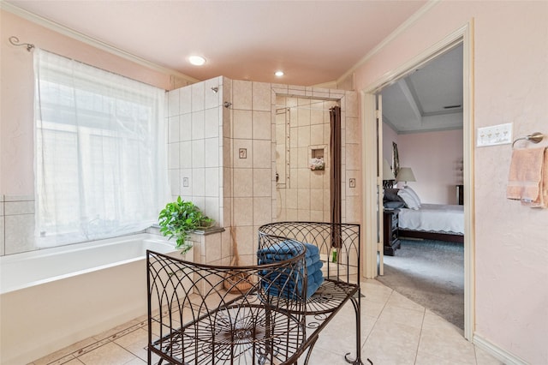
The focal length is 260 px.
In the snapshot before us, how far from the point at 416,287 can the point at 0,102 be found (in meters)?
4.05

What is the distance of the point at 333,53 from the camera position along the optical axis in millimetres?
2855

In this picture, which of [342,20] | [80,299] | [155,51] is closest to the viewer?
[80,299]

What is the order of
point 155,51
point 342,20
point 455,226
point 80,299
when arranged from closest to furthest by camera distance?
point 80,299, point 342,20, point 155,51, point 455,226

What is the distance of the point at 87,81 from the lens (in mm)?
2514

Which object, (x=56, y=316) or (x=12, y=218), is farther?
(x=12, y=218)

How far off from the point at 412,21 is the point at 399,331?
249 cm

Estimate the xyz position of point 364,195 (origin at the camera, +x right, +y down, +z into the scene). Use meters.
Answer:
(1.03, 0.15, 2.99)

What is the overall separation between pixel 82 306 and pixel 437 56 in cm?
324

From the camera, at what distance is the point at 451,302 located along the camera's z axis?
2400mm

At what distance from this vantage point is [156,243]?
279cm

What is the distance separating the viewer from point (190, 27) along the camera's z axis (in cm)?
237

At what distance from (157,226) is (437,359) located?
107 inches

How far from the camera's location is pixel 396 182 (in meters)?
6.29

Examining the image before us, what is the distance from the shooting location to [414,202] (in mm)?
4906

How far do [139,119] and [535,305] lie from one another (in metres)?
3.55

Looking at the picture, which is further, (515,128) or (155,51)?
(155,51)

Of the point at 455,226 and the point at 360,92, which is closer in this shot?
the point at 360,92

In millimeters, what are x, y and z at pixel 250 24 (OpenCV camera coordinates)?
(-209, -1405, 2338)

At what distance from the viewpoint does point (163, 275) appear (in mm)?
2363

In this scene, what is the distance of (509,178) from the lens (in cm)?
149

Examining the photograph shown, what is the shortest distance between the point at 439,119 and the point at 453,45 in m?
5.02

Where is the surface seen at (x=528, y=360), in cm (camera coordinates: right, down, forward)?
(140, 97, 144)
